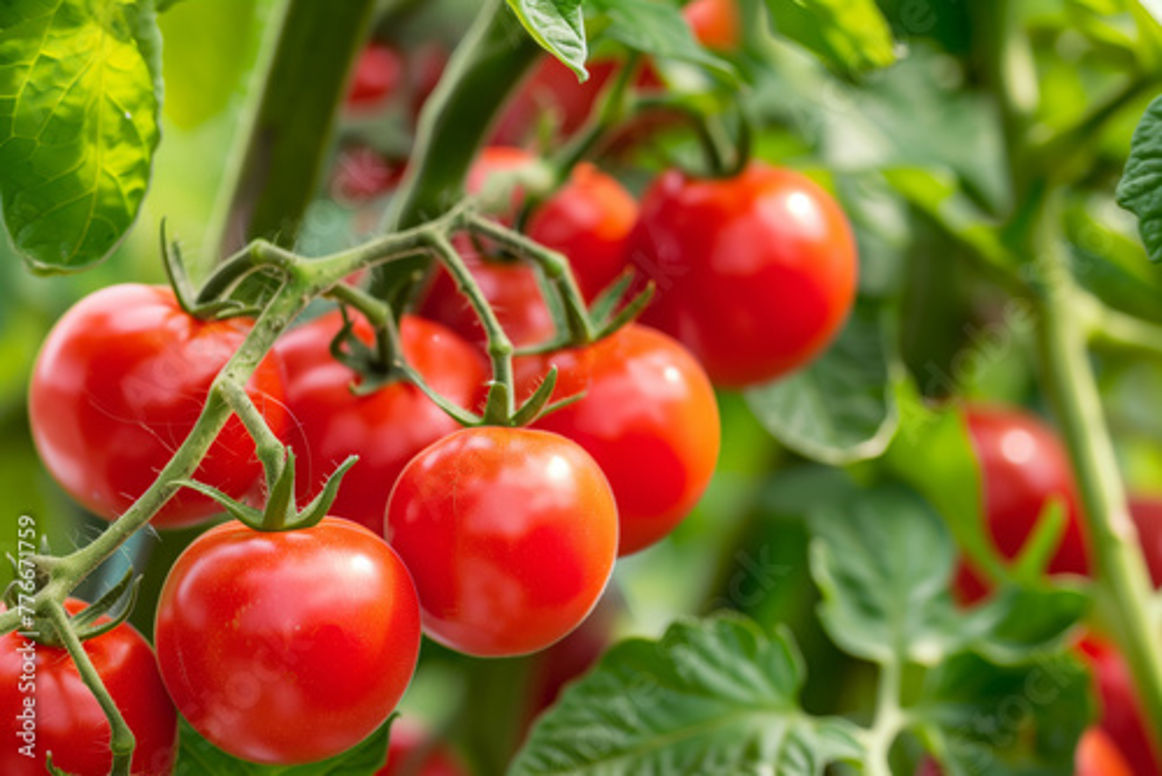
Do you know how wide the ripe red tomato seen at [287, 637] is? I need it in cm. Just the number.
5.5
9cm wide hole, the background leaf seen at [835, 396] pass or not
Write 1 for yes and 0 for no.
1
How long is the green stem seen at [491, 328] in reality? I need it in cm. Just the number.
4.3
Farther one, the tomato calyx seen at [280, 498] or the background leaf seen at [835, 396]?
background leaf
Let me know the depth of the green stem seen at [491, 328]. I need it in cm. Just the number.
47.5
